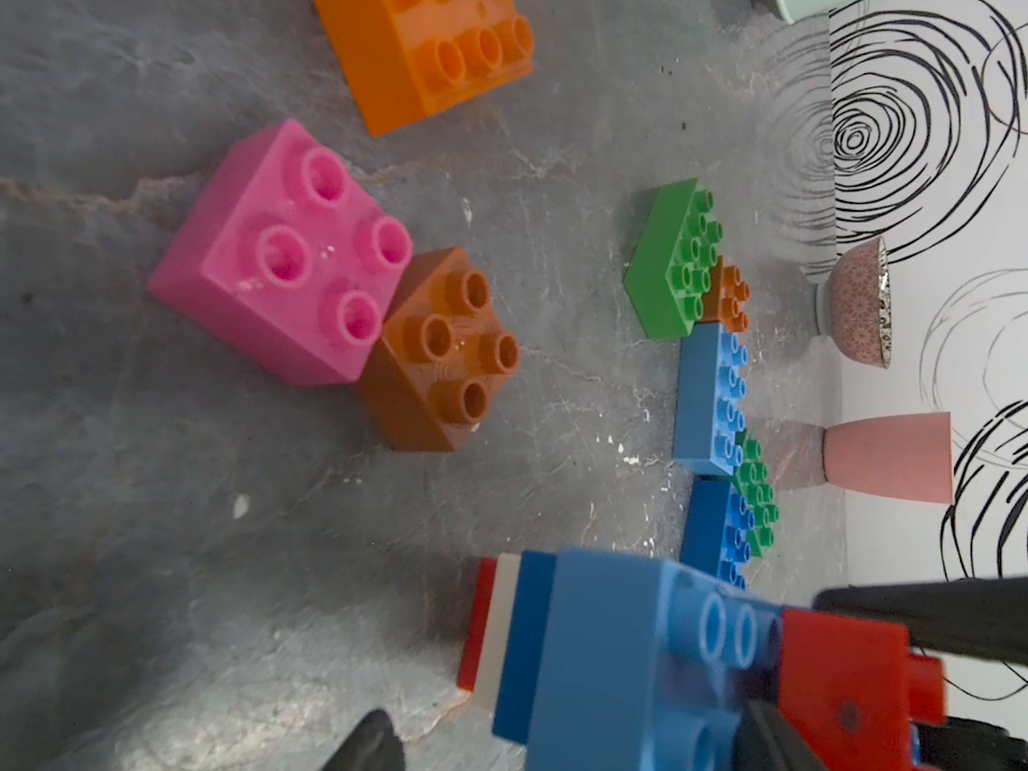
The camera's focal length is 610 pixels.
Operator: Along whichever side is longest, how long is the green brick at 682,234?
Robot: 6.9 centimetres
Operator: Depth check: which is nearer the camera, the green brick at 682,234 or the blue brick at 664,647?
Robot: The blue brick
